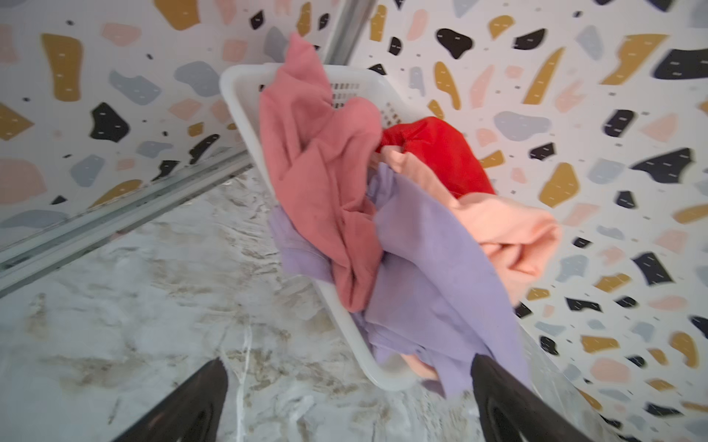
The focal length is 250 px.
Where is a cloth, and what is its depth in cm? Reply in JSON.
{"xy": [318, 141], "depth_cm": 26.2}
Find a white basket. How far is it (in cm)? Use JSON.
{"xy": [244, 79], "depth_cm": 26.2}
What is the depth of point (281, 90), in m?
0.252
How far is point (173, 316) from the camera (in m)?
0.244
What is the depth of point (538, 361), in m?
0.456
